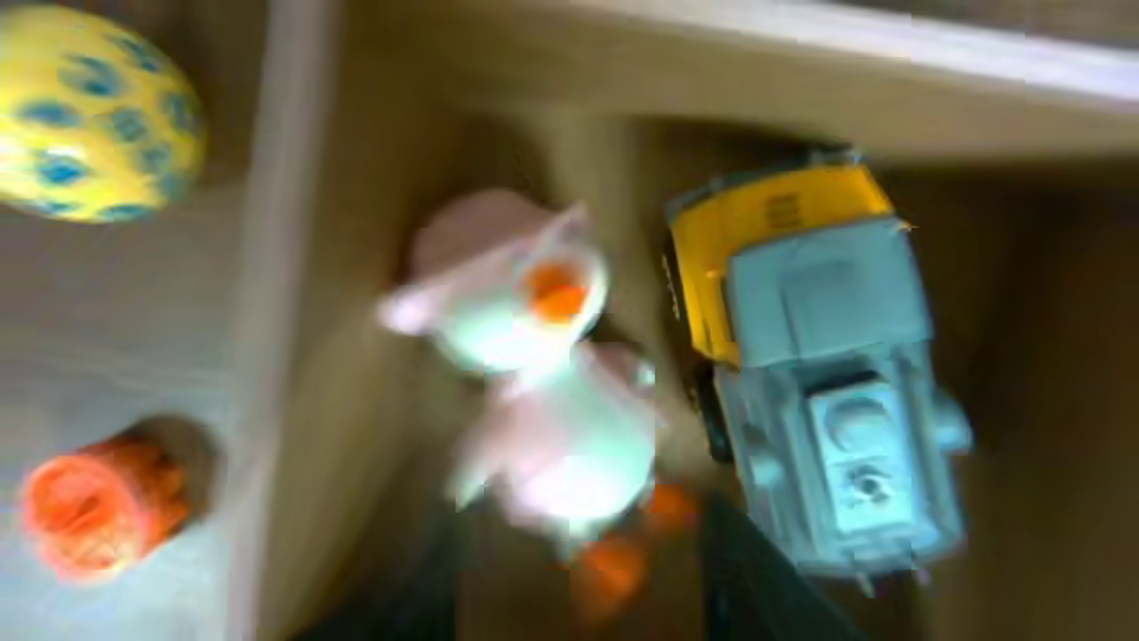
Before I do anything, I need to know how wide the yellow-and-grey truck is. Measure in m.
0.063 metres
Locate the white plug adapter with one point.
No white plug adapter in this image
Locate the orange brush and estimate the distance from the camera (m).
Not in view
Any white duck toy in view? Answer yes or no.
Yes
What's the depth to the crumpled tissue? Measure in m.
Not in this picture
